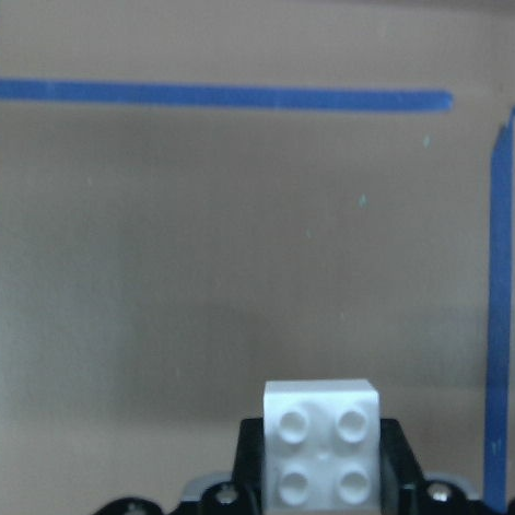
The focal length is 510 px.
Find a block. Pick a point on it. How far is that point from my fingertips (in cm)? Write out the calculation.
Where the fingertips would meet: at (324, 445), depth: about 16.0 cm
Block: at (322, 423), depth: about 13.6 cm
Forward = object depth - fingertip depth = 13.6 - 16.0 = -2.4 cm
Right of the fingertips: about -0.2 cm
Down from the fingertips: about -1.5 cm
Distance = sqrt(forward^2 + right^2 + down^2) = sqrt((-2.4)^2 + (-0.2)^2 + (-1.5)^2) = 2.8 cm
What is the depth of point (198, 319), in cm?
23.6
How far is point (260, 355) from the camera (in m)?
0.235
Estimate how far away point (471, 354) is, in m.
0.234
